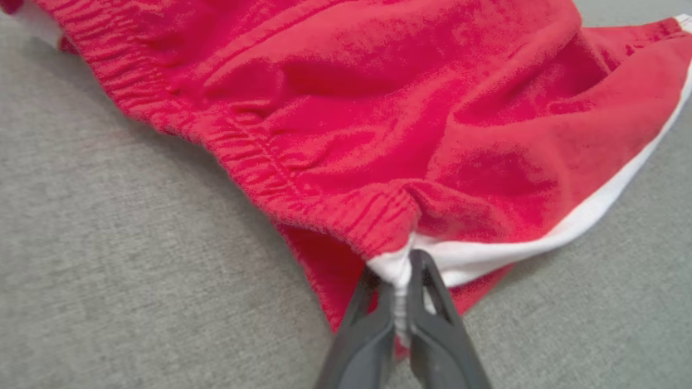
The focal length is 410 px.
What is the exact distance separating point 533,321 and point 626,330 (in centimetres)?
3.7

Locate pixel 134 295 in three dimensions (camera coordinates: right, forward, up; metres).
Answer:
(-0.055, 0.114, -0.027)

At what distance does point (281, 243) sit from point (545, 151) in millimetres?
91

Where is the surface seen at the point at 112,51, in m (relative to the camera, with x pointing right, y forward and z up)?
(-0.075, 0.144, 0.046)

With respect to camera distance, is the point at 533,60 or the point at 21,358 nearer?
the point at 21,358

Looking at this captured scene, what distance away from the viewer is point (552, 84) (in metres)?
0.159

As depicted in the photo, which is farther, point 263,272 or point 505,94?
point 505,94

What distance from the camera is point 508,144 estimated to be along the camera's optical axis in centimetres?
12.7

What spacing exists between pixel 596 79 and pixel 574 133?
0.168ft

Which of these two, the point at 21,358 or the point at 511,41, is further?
the point at 511,41

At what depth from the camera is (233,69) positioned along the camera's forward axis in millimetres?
140

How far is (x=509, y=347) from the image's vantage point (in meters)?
0.120

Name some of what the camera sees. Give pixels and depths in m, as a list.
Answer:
- garment (377, 65): 0.144 m

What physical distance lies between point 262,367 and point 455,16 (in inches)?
5.24

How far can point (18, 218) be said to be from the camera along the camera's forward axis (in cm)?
12.3

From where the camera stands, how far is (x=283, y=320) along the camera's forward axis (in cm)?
11.5

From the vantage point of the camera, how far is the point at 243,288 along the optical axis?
0.391ft

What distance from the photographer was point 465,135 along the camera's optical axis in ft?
0.427
